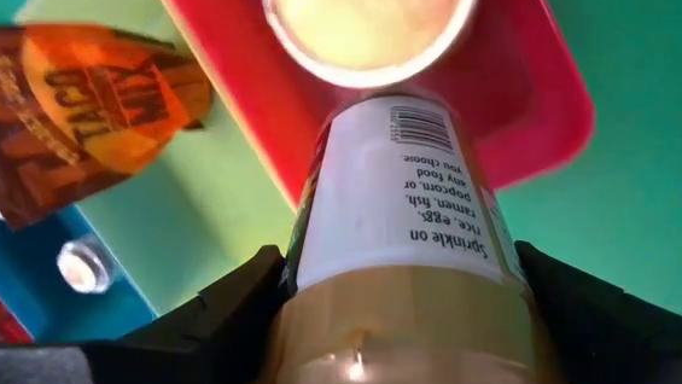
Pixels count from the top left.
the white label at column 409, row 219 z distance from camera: 8 centimeters
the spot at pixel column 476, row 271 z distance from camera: 8 centimeters
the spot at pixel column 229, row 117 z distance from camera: 26 centimeters
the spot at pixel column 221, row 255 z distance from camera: 30 centimeters
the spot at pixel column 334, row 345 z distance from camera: 7 centimeters
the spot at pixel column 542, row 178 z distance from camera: 22 centimeters
